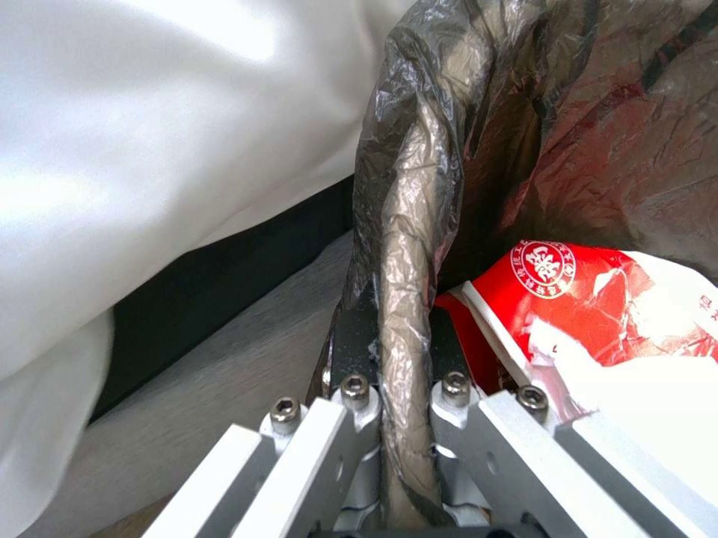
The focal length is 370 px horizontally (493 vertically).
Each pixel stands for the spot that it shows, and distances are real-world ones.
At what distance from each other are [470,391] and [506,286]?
4.00 inches

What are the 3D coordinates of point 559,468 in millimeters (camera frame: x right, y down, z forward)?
(39, 29, 70)

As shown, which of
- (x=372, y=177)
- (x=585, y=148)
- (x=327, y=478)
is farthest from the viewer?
(x=585, y=148)

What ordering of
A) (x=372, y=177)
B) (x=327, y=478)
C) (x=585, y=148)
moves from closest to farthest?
(x=327, y=478) → (x=372, y=177) → (x=585, y=148)

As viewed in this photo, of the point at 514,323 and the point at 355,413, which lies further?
the point at 514,323

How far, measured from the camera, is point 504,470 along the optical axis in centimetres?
7.9

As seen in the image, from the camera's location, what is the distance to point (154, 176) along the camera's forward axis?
0.486ft

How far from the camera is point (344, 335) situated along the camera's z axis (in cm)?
11.8

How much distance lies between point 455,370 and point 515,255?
104 mm

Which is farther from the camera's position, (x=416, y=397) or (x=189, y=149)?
(x=189, y=149)

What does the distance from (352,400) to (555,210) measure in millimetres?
160

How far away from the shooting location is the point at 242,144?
162 millimetres

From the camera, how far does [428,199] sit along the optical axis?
0.352ft

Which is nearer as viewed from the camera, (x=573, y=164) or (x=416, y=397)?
(x=416, y=397)

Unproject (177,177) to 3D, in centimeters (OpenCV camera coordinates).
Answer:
(-7.5, -3.0, 15.1)

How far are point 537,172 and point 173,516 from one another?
0.188 metres

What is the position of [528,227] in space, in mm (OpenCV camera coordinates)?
(99, -20, 209)

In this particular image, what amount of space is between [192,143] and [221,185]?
0.020 metres

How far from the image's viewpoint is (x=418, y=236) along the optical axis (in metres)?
0.106

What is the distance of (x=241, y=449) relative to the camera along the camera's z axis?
0.272ft

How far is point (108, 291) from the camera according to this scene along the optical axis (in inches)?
6.20

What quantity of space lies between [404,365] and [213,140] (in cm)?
11.1

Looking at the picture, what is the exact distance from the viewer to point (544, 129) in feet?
0.549
